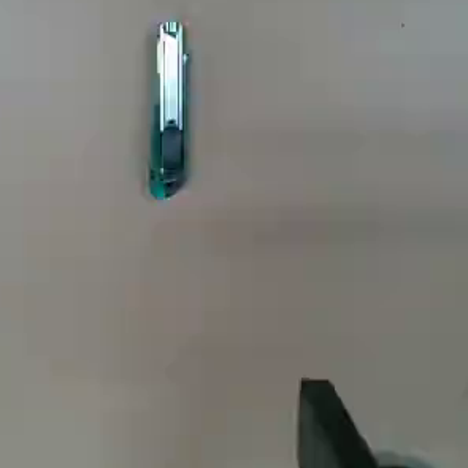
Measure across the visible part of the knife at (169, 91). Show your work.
True size ≈ 16.9 cm
Opposite edges: (167, 197), (172, 21)
Apparent size = √((172 - 167)² + (197 - 21)²) = 176 px
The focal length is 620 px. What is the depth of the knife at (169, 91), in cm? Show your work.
Distance from the camera = focal length × true size / apparent size = 620 × 16.9 / 176 = 59.5 cm
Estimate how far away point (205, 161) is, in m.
0.618
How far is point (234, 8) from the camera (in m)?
0.595
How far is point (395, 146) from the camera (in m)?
0.618
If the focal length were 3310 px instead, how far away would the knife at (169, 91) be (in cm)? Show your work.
Distance from the camera = focal length × true size / apparent size = 3310 × 16.9 / 176 = 317.8 cm
